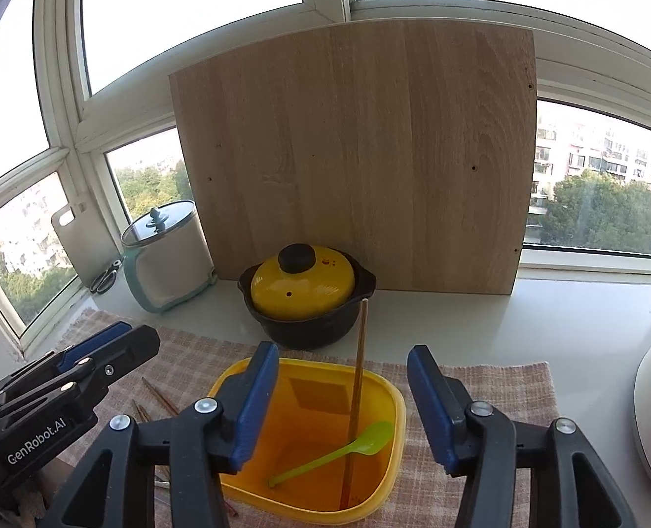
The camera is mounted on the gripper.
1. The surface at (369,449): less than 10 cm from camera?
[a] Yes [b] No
[b] No
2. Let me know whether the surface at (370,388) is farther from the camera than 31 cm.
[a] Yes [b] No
[b] No
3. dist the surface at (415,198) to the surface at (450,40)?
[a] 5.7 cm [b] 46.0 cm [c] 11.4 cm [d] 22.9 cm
[d] 22.9 cm
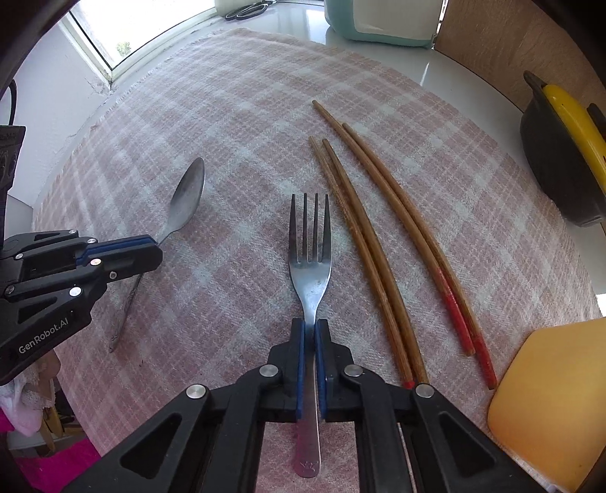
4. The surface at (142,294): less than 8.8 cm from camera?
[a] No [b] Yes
[a] No
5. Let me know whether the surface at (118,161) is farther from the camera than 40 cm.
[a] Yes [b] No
[b] No
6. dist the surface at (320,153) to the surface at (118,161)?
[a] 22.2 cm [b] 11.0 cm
[a] 22.2 cm
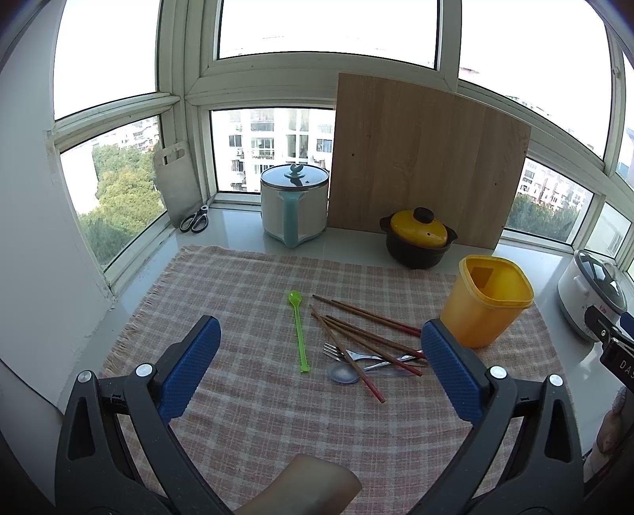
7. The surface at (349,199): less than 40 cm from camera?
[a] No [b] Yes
[a] No
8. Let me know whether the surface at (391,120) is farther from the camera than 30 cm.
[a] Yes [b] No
[a] Yes
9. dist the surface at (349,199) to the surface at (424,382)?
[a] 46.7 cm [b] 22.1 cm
[a] 46.7 cm
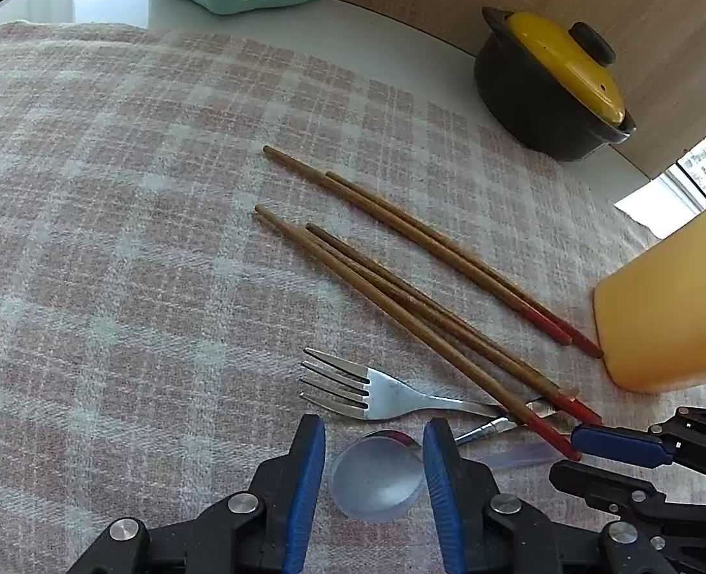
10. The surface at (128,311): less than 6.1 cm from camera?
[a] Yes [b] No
[b] No
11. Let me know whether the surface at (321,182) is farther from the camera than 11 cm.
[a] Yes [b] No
[a] Yes
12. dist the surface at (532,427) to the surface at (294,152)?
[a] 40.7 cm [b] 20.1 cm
[b] 20.1 cm
